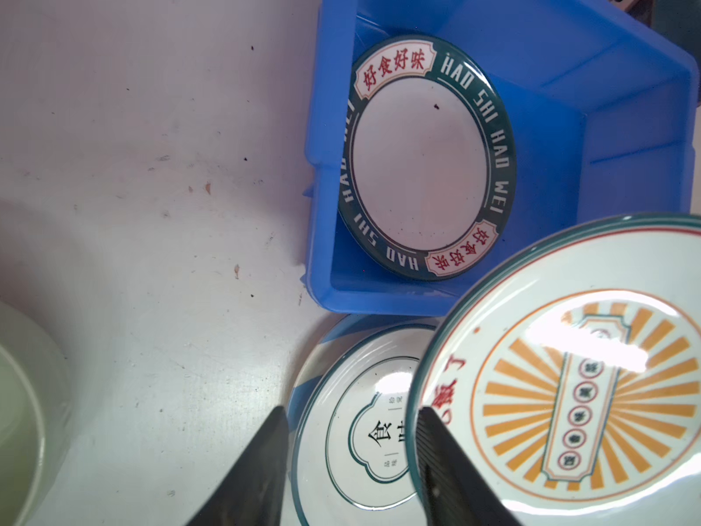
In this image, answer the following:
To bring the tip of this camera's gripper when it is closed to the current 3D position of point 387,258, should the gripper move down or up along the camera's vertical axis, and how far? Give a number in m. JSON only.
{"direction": "up", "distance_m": 0.053}

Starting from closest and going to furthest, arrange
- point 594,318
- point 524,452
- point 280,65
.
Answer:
1. point 594,318
2. point 524,452
3. point 280,65

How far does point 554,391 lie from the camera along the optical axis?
6.27 inches

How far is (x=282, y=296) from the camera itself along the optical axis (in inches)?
9.89

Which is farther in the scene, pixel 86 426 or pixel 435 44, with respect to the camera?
pixel 435 44

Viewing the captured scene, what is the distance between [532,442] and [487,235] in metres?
0.174

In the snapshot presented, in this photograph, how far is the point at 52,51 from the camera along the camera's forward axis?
7.64 inches

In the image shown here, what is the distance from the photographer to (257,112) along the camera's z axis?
0.238 metres

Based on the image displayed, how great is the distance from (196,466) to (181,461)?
0.037 ft

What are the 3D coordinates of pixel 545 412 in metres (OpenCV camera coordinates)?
(0.108, 0.077, 0.163)

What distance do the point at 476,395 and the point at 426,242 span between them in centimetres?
14.6

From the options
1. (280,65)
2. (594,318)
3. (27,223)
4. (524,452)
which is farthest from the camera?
(280,65)

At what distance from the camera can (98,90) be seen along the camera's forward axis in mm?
203

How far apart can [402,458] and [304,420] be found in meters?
0.116

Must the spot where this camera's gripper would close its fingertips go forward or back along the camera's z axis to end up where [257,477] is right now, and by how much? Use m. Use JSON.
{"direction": "back", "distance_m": 0.027}

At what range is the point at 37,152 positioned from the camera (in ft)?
0.636

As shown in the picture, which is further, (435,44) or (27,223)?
(435,44)

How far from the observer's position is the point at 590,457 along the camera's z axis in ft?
0.554

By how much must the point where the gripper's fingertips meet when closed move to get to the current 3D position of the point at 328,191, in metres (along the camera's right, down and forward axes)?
(-0.012, -0.086, 0.067)

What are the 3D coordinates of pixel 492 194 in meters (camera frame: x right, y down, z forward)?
(0.144, -0.065, 0.296)

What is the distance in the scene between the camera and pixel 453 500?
0.065 meters

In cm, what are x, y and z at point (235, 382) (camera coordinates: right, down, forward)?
(-9.4, 9.1, 24.2)

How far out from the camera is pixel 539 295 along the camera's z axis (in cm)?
14.0

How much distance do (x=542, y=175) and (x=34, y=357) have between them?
1.501 ft

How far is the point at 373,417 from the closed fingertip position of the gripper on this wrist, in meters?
0.194

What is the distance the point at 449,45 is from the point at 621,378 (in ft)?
0.875
